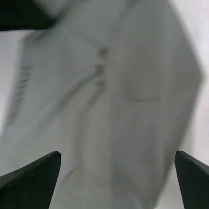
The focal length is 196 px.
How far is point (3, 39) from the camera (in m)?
0.233
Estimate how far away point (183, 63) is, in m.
0.191
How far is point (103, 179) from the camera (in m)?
0.228
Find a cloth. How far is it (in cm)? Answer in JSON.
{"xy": [111, 100], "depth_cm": 21.2}
